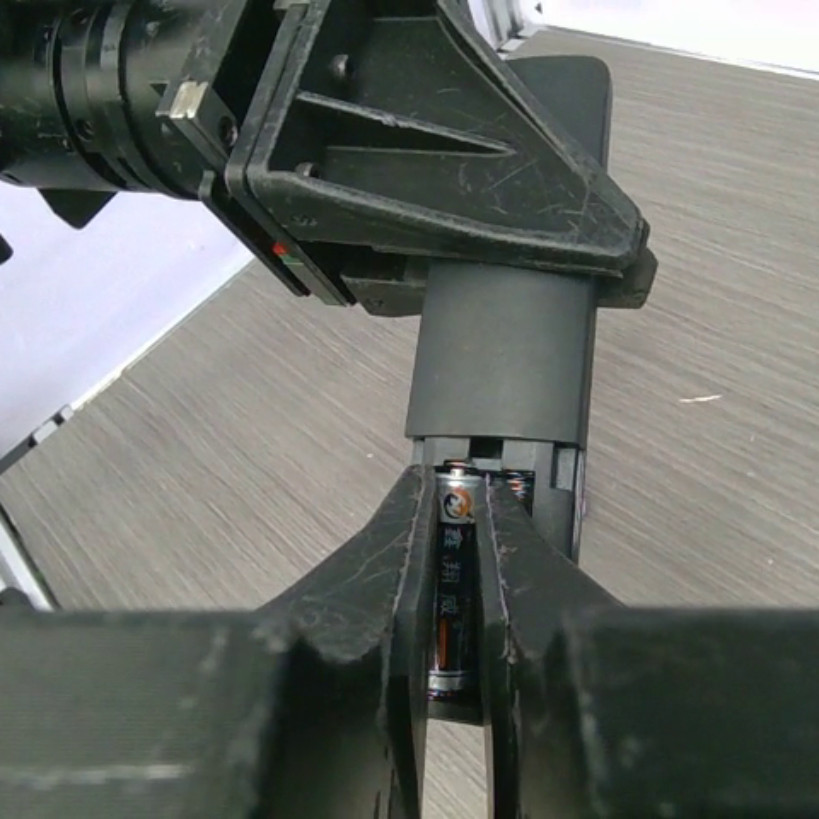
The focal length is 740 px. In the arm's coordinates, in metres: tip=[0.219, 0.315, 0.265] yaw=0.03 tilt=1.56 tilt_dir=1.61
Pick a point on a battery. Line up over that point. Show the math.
Battery: pixel (459, 478)
Where the gripper would land: (456, 495)
Offset right in the image ≈ 0.004 m
Offset up in the image ≈ -0.003 m
Image right, in the arm's axes = (cos(yaw), sin(yaw)) = (cos(0.03), sin(0.03)) = (1.000, 0.030)
Image up, in the arm's axes = (-sin(yaw), cos(yaw)) = (-0.030, 1.000)
Move = offset right × image right + offset up × image up = 0.004 × (1.000, 0.030) + (-0.003) × (-0.030, 1.000) = (0.004, -0.003) m
Goal = tip + move = (0.219, 0.315) + (0.004, -0.003) = (0.223, 0.312) m
Length of the move = √(0.004² + (-0.003)²) = 0.005 m
Lined up before moving (within 0.02 m)? 0.005 < 0.02, so yes
